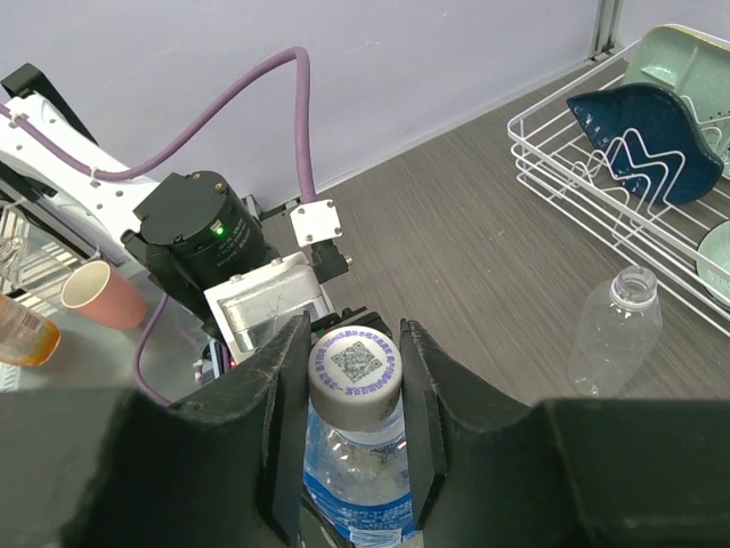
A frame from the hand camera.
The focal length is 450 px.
Prompt: If the gripper traveled in a straight line from the camera to each object, which trip would be longer, the bottle at (619,330) or the white cap at (356,365)?
Response: The bottle.

Prompt: To move the bottle at (619,330) closer to the middle of the picture, which way would it have to go, left or right?
Response: Left.

Prompt: From the camera's angle, does the white cap at (356,365) head right if it's pushed away from the bottle at (619,330)?
Response: No.

Prompt: Adding atmospheric haze in post, where far objects fade toward gray, which of the white cap at (356,365) or the bottle at (619,330) would keep more of its original color?
Response: The white cap.

